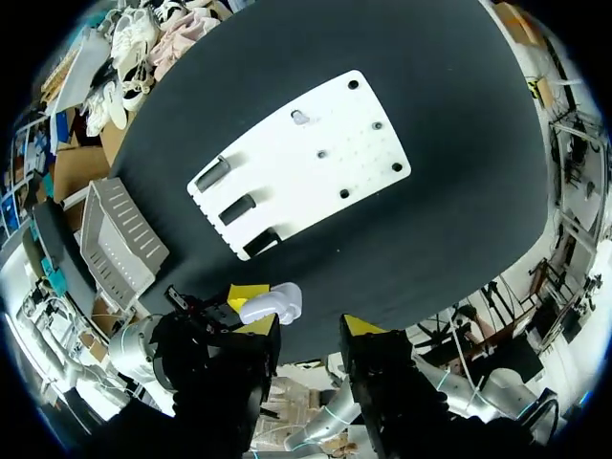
depth from camera for pixel x=208, y=146
(Unit: inches) 9.7 inches.
depth from camera for pixel x=429, y=230
(Unit: inches) 11.4 inches.
depth from camera for pixel x=285, y=316
(Unit: inches) 6.2 inches.
depth from camera for pixel x=384, y=109
(Unit: inches) 8.2 inches.
depth from camera for pixel x=223, y=86
(Unit: inches) 7.8 inches.
depth from camera for pixel x=351, y=148
(Unit: inches) 9.2 inches.
How far back from the lens is pixel x=330, y=200? (Unit: inches) 10.6 inches.
